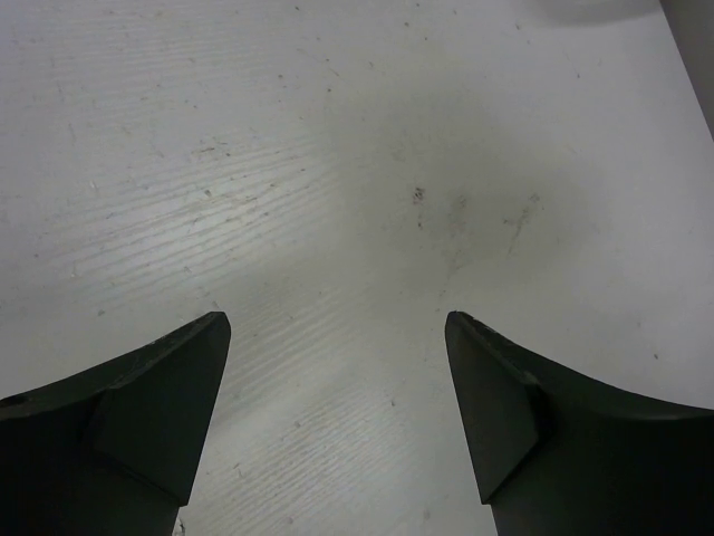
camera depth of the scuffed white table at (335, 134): 23.1 cm
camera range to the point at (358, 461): 21.1 cm
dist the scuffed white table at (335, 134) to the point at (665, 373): 31.8 cm
